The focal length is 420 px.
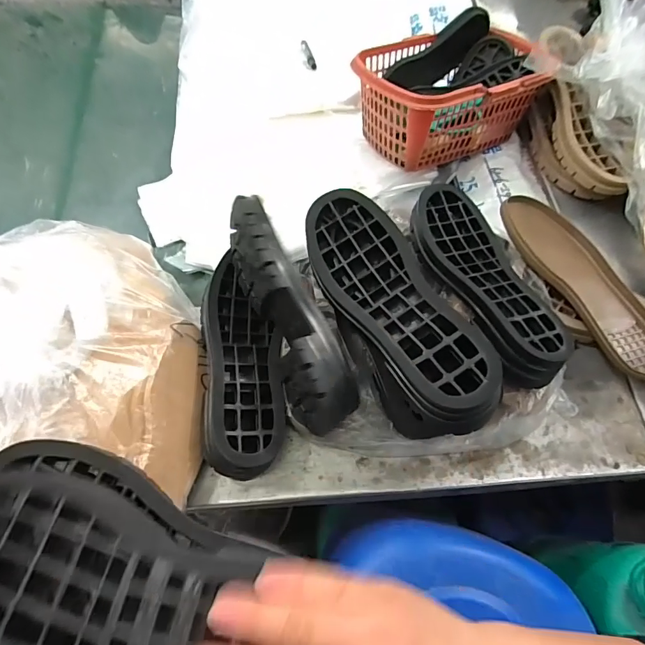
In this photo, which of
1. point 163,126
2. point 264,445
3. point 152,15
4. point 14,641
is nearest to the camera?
point 14,641

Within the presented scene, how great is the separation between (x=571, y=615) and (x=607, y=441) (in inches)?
6.93

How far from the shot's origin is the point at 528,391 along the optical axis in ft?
1.41

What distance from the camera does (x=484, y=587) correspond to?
0.41 metres

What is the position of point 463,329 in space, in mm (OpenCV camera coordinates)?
(120, 6, 357)

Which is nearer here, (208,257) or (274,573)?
(274,573)

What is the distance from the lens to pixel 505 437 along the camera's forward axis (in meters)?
0.45

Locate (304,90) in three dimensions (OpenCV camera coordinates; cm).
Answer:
(-2.9, -36.8, 66.0)

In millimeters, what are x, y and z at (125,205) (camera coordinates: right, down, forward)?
(-281, -167, 595)

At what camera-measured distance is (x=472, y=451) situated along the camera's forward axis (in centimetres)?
45.4

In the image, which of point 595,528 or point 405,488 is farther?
point 595,528

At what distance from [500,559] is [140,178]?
67.8 cm

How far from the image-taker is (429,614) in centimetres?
21.9

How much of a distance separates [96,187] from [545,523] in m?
0.93

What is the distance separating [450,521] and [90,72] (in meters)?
1.00

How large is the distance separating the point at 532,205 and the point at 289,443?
1.395 ft

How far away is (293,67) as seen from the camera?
66.0cm

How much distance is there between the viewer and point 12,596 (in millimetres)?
233

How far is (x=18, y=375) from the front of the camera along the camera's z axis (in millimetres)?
326

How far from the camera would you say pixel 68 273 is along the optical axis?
1.266 feet

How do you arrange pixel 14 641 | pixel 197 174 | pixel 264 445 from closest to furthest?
pixel 14 641 → pixel 264 445 → pixel 197 174

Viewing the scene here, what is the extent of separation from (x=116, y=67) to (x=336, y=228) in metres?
0.56
